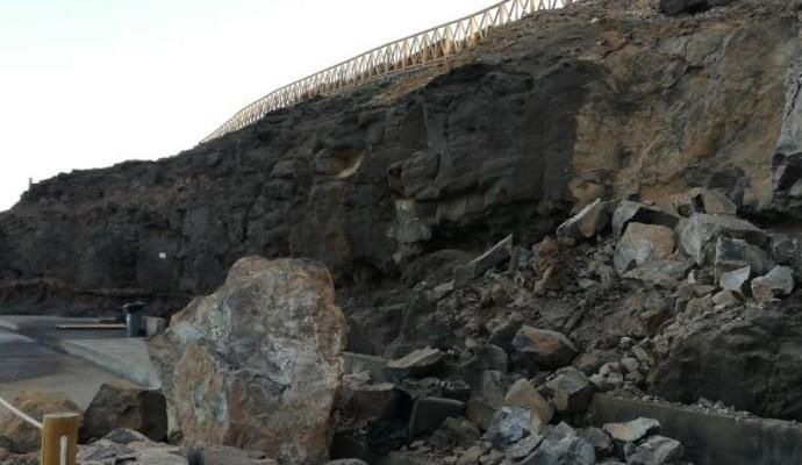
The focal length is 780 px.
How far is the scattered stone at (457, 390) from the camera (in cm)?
739.5
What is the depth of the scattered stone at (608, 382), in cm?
642.6
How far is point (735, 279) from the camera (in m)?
6.55
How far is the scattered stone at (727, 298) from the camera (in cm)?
642.2
